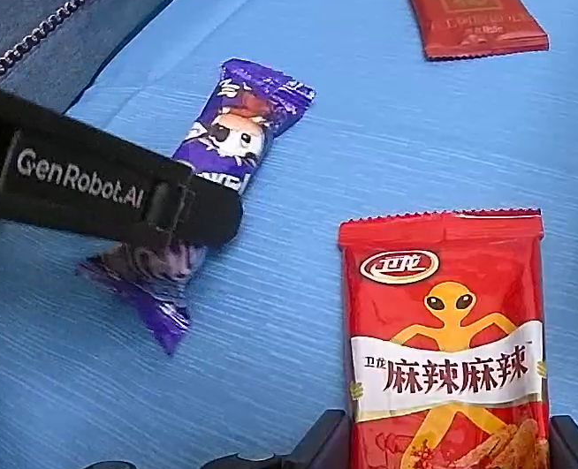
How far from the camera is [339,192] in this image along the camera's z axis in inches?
9.06

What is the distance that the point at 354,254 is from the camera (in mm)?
184

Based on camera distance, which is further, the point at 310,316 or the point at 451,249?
the point at 310,316

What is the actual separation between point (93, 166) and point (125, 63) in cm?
20.4

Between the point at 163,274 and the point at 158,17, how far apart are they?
20.9 centimetres

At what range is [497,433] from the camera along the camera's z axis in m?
0.133

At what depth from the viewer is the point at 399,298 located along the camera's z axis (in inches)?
6.43

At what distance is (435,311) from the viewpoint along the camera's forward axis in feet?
0.517

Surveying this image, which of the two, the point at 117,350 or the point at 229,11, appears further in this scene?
the point at 229,11

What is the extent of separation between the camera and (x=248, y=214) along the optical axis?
0.232m

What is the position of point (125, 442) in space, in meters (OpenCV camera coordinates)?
(-0.050, 0.059, 0.183)

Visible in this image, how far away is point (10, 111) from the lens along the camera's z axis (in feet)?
0.400

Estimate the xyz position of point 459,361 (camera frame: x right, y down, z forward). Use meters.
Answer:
(0.039, 0.029, 0.147)

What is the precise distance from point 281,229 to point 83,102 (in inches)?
5.78

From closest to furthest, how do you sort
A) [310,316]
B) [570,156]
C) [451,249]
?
[451,249] < [310,316] < [570,156]

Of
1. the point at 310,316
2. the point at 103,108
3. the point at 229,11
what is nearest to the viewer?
the point at 310,316

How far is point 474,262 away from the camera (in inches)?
6.48

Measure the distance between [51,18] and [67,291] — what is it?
0.480ft

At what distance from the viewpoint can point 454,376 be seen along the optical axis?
14.4 centimetres

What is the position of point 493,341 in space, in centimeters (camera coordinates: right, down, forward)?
(4.8, 2.5, 14.8)

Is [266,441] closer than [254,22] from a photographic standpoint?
Yes

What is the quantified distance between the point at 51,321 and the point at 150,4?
0.215 metres
